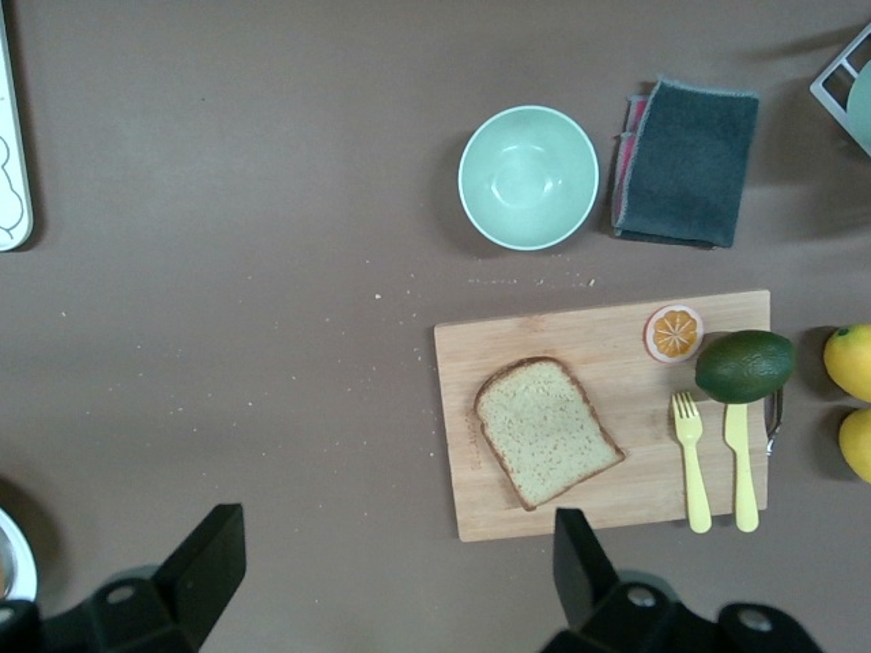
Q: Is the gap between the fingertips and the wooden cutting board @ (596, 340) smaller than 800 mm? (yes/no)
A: Yes
